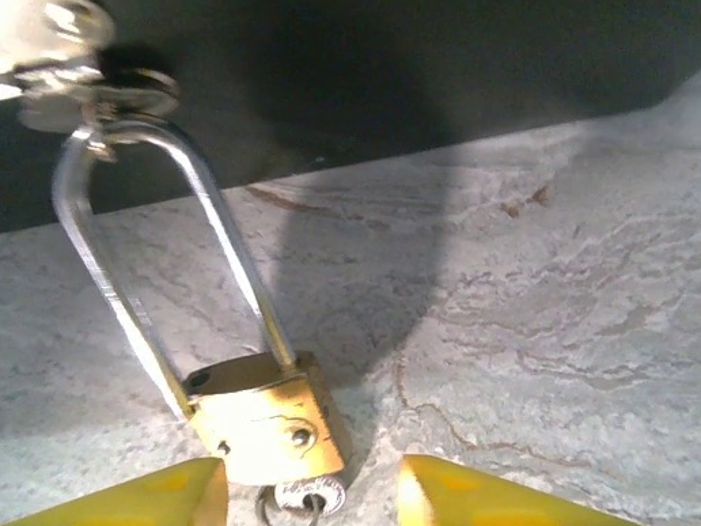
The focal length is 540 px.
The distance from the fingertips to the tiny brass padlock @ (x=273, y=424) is 2 centimetres.
